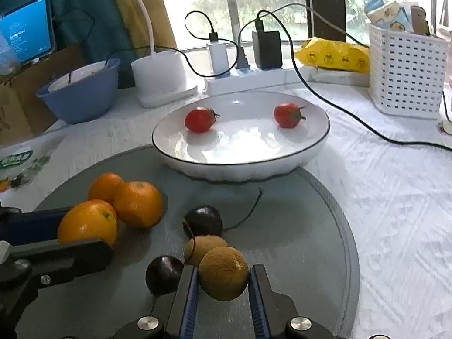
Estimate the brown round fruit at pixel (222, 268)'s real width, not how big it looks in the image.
about 21 millimeters
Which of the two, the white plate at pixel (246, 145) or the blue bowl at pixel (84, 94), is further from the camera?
the blue bowl
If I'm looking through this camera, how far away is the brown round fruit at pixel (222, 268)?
about 113 millimeters
